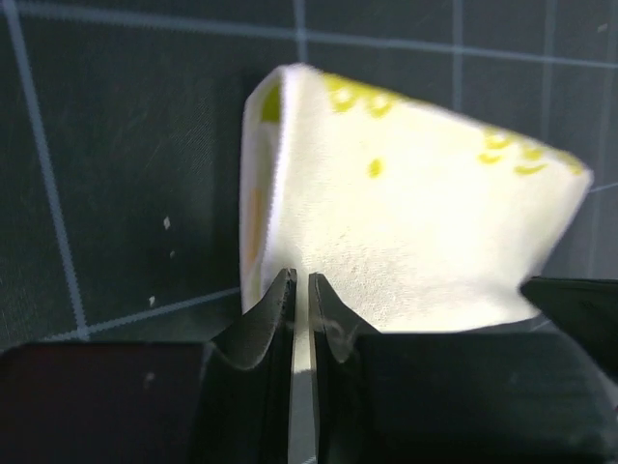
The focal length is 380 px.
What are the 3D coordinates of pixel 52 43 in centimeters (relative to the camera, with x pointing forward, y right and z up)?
(12.1, -8.3, 6.2)

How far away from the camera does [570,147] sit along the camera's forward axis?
314 mm

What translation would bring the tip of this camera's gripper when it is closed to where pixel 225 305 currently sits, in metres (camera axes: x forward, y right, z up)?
(0.018, -0.034, -0.013)

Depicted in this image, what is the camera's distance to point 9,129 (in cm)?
11.8

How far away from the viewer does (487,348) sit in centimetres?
3.4

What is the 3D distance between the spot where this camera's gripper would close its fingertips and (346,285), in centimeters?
3.6

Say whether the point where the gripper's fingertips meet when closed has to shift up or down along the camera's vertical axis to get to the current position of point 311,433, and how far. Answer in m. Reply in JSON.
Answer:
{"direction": "down", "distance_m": 0.091}

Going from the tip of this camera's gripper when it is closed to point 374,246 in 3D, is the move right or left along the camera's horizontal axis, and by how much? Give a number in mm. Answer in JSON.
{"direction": "right", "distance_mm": 34}

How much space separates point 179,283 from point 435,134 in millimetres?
138

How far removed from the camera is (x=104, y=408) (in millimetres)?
30

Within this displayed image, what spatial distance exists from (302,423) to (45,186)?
6.42 inches

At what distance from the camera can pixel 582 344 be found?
0.814 ft

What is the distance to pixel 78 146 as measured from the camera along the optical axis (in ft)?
0.424

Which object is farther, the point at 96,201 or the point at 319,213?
the point at 319,213

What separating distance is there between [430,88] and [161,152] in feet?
0.504

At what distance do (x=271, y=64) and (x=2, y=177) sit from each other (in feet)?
0.352

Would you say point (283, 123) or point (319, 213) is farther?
point (319, 213)

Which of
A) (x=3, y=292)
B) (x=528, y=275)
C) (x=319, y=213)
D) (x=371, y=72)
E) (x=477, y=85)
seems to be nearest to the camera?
(x=3, y=292)

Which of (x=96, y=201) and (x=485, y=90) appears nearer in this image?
(x=96, y=201)

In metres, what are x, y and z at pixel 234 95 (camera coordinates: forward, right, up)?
(0.156, -0.031, 0.057)

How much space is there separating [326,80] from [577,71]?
27.0cm

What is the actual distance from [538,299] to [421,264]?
120 millimetres

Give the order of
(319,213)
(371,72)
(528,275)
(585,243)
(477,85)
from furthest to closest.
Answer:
(585,243), (528,275), (477,85), (371,72), (319,213)

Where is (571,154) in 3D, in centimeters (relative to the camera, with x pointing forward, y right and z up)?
(31.6, 22.0, 6.7)

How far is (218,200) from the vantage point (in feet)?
0.521

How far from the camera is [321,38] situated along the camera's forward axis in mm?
173

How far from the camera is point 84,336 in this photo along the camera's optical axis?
0.455 ft
